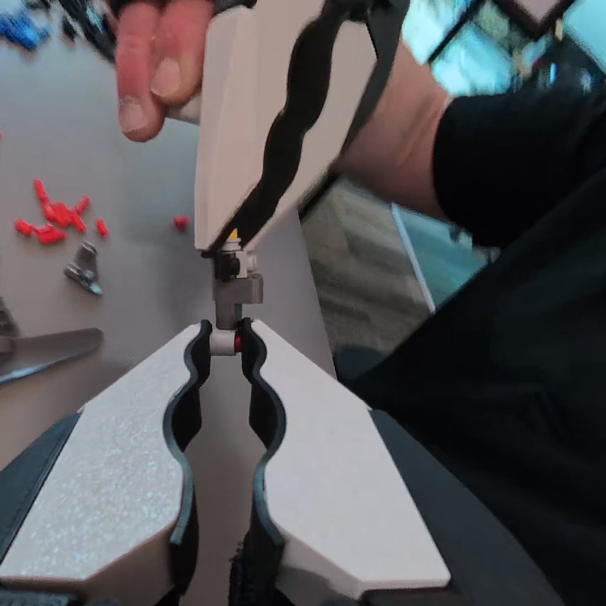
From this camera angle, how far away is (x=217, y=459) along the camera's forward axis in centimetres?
22.4

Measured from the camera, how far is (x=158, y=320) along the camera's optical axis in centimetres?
25.6

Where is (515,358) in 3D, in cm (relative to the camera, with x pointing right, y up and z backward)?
(13.7, -4.3, -32.9)

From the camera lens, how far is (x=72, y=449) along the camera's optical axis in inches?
2.94

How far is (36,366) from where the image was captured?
188 mm

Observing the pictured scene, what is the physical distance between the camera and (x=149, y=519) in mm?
63

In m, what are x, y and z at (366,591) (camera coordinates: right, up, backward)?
(0.008, -0.040, -0.059)

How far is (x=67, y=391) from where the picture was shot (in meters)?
0.195

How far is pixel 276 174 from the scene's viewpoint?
0.536 ft

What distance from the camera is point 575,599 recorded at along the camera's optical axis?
244 mm

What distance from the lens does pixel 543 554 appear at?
25.8 cm

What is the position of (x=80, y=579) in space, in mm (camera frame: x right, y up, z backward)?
(-31, -39, -53)
